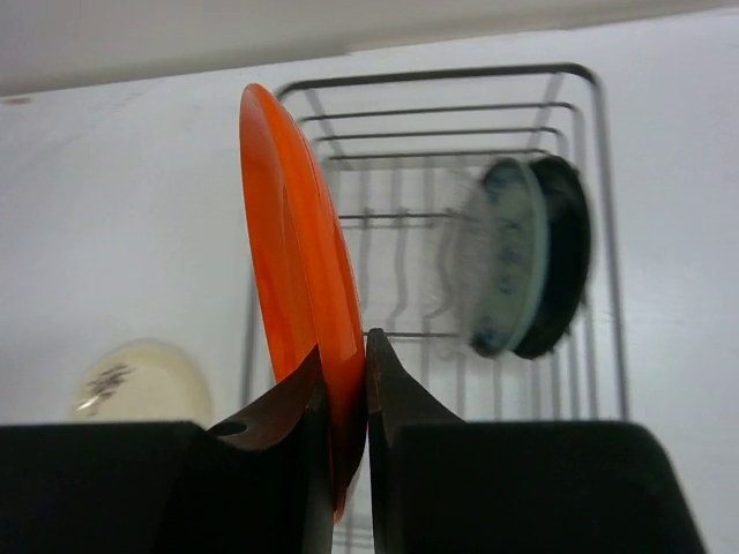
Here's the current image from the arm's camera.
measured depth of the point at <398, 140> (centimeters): 46.1
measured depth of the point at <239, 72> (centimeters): 51.3
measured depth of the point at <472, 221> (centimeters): 40.2
